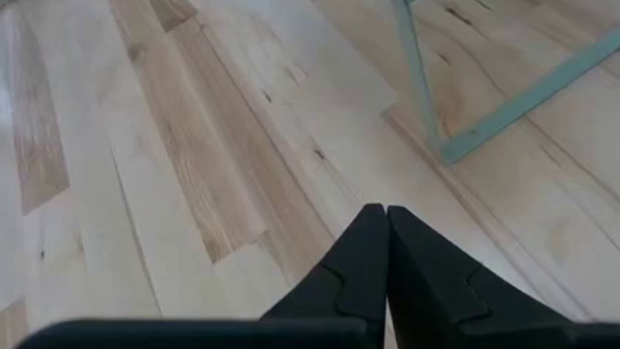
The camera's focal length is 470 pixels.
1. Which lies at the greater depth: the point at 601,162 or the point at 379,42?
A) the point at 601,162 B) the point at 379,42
B
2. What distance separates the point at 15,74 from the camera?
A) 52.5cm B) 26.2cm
A
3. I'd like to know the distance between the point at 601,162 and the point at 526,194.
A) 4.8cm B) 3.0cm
A
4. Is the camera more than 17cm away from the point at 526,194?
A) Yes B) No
A
